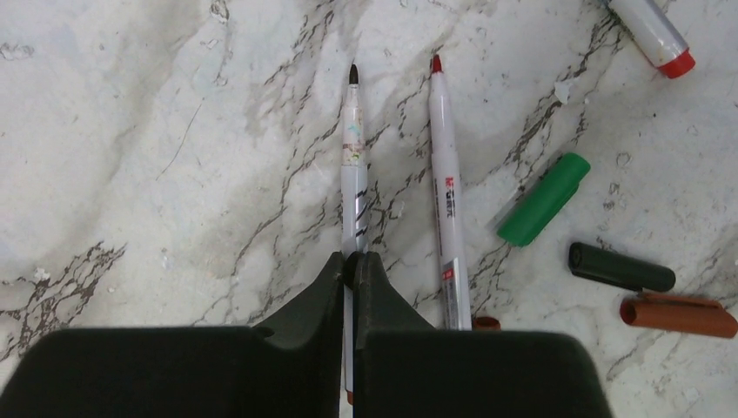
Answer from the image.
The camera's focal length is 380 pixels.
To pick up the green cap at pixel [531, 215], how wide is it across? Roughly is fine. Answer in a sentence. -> I'd say 12 millimeters.
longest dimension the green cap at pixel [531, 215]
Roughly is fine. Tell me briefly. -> Roughly 41 millimeters at its longest.
